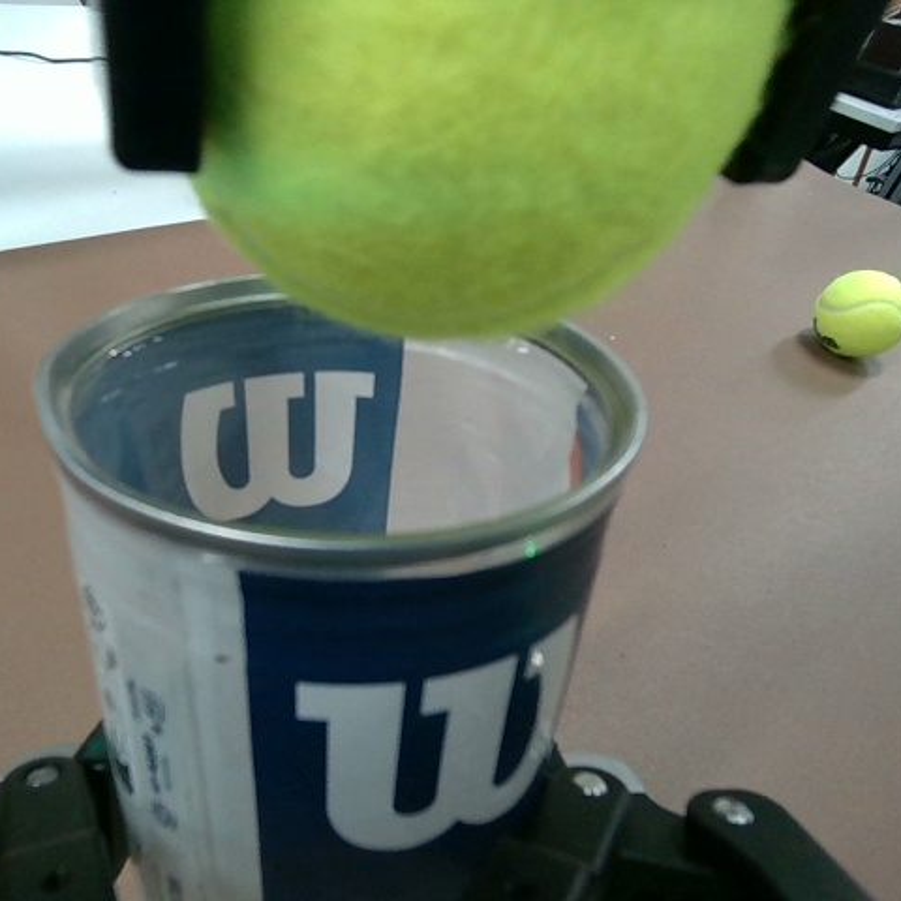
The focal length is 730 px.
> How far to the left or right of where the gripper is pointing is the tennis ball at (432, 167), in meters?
right: 0.016
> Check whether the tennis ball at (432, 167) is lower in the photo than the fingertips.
no
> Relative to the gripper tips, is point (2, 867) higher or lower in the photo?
lower
